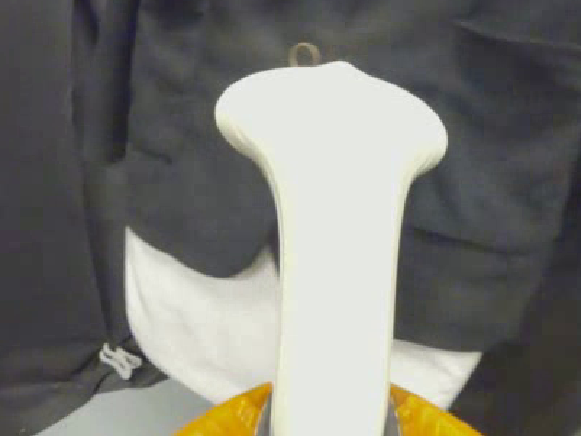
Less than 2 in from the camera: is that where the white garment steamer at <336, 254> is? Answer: Nope
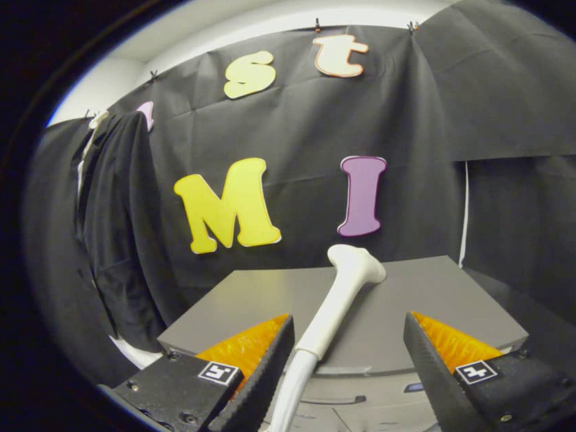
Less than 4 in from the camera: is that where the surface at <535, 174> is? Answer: Nope
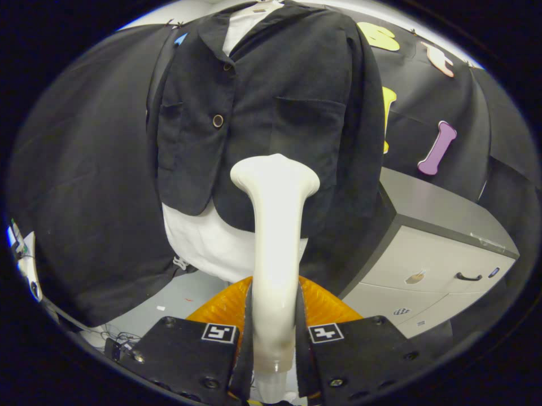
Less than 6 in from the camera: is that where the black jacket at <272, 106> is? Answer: Nope
